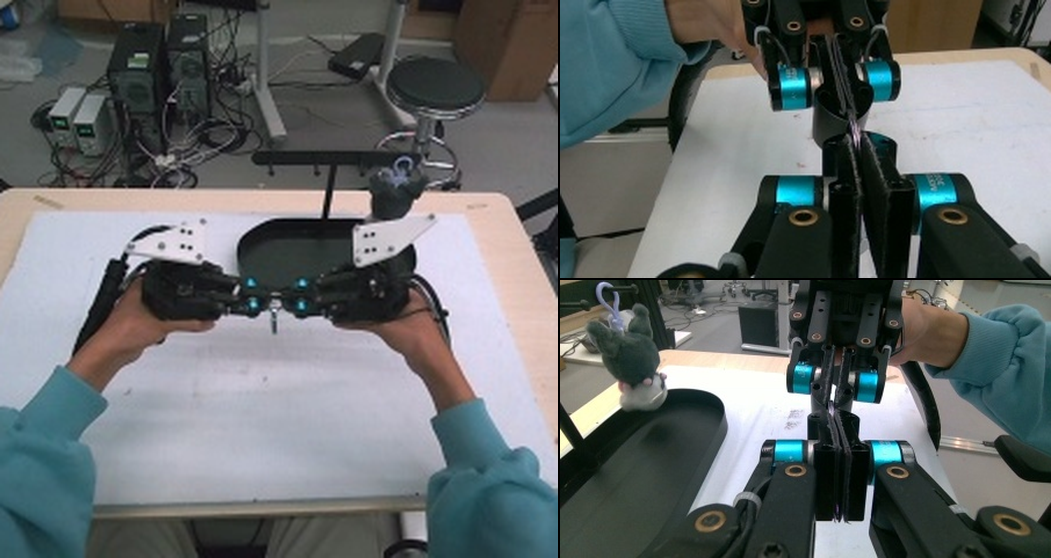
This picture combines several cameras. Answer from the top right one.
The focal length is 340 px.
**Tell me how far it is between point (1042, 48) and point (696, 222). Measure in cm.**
They're about 209.1 centimetres apart.

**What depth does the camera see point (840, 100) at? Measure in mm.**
Around 110 millimetres.

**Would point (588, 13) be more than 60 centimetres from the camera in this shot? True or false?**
false

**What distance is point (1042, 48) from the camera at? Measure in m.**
1.792 metres or so.

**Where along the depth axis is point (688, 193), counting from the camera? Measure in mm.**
About 352 millimetres.

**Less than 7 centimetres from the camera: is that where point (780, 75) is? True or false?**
false

